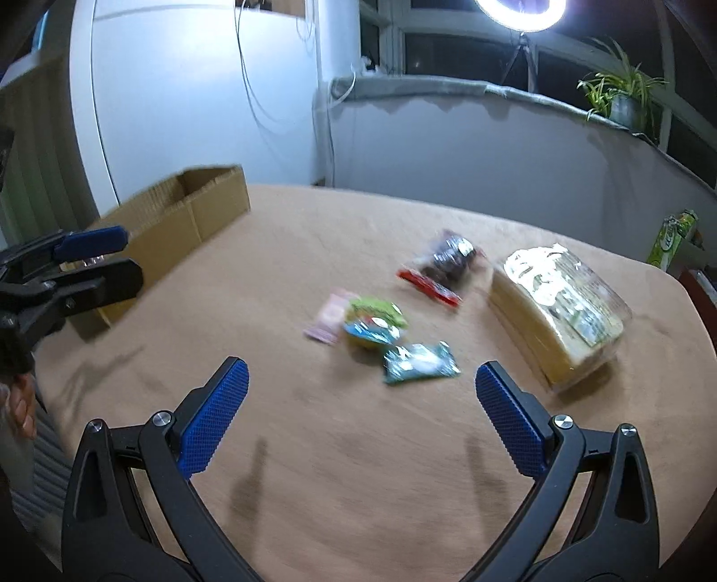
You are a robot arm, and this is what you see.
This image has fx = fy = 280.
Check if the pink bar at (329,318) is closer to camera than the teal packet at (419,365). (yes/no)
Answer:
No
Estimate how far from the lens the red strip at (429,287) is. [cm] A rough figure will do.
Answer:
Its depth is about 21 centimeters.
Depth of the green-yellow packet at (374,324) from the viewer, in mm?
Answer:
171 millimeters or so.
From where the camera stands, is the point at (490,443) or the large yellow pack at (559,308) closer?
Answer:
The point at (490,443) is in front.
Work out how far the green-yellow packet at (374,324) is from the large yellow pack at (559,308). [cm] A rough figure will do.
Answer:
They're about 13 centimeters apart.
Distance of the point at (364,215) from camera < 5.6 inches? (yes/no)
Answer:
No
